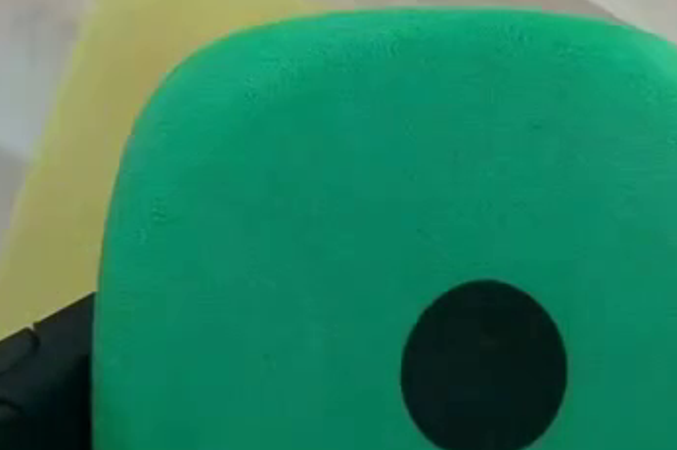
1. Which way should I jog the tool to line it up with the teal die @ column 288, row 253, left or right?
Left
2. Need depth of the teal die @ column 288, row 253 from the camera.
Approximately 6.2 centimeters
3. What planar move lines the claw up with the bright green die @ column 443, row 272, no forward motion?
Left by 0.5 centimeters, up by 2.4 centimeters
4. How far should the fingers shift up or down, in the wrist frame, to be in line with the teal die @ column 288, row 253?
Up by 2.6 centimeters
